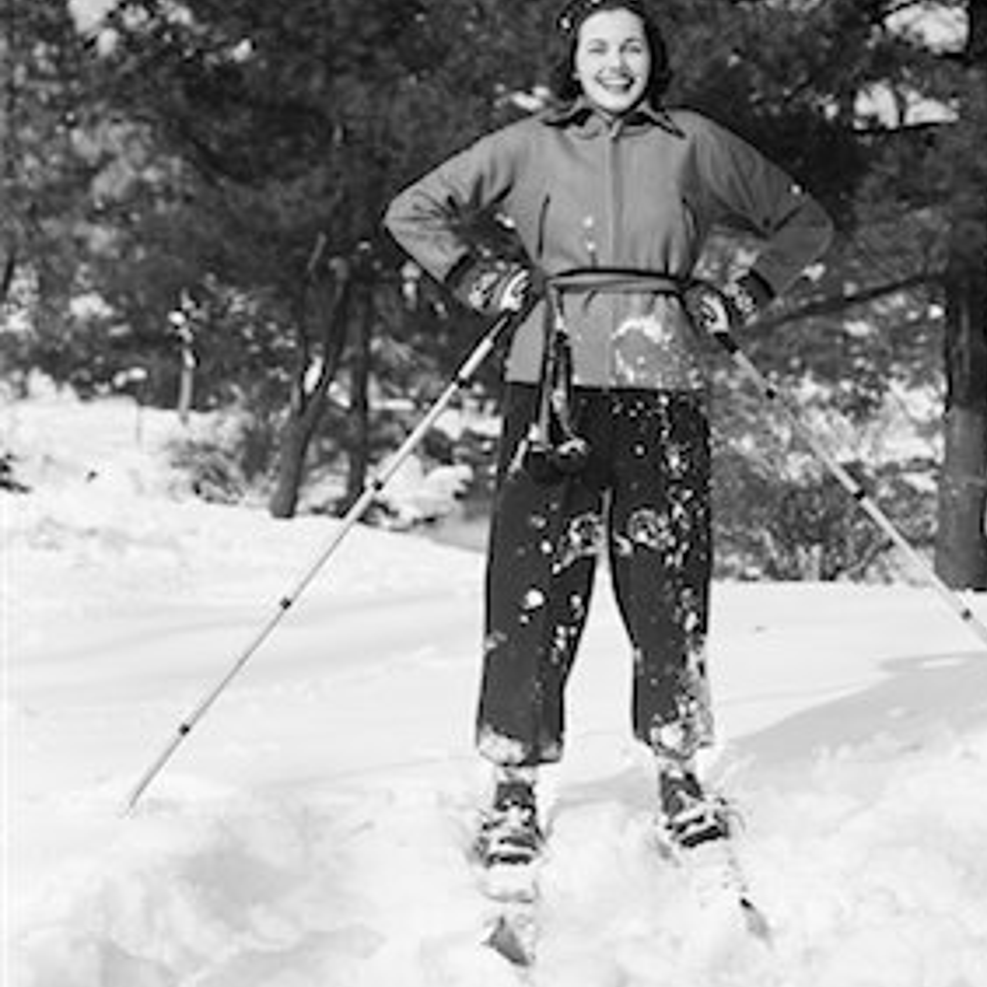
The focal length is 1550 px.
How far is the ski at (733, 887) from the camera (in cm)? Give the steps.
Edge pixels: (662, 832), (761, 943)
True span ≈ 30.4 cm
Apparent span = √((761 − 662)² + (943 − 832)²) = 149 px
Depth = focal length × true span ÷ apparent span = 1550 × 30.4 ÷ 149 = 316.2 cm
